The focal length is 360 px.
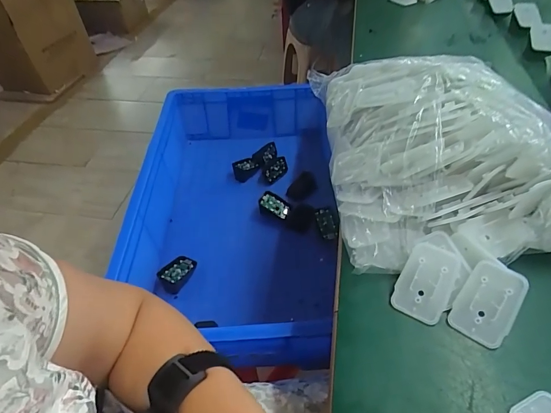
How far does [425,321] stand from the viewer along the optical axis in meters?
0.324

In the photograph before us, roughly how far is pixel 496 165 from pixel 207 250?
0.511 meters

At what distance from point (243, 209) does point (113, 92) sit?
1416 mm

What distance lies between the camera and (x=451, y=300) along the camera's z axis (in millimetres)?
327

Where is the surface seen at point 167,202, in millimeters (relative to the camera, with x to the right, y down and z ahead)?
(-229, -8, 768)

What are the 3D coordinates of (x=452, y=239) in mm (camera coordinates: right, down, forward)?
(170, 32, 346)

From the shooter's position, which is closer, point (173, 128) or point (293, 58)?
point (173, 128)

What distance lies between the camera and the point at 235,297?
644mm

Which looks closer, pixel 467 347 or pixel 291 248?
pixel 467 347

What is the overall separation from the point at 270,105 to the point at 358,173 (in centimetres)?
51.2

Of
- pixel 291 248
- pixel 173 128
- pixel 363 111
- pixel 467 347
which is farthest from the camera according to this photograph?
pixel 173 128

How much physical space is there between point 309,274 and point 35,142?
146.0 cm

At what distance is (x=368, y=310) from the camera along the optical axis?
342 millimetres

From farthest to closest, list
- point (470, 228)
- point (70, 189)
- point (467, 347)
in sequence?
1. point (70, 189)
2. point (470, 228)
3. point (467, 347)

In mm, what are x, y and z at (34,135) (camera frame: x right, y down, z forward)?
(-1050, -311, 1575)

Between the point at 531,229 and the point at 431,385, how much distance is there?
0.172 m

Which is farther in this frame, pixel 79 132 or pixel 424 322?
pixel 79 132

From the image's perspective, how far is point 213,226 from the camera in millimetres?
738

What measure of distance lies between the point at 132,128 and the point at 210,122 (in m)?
1.003

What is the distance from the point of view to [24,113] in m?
1.674

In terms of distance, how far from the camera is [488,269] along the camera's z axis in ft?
1.059

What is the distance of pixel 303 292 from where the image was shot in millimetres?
632

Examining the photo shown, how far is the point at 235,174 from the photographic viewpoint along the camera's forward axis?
32.64 inches
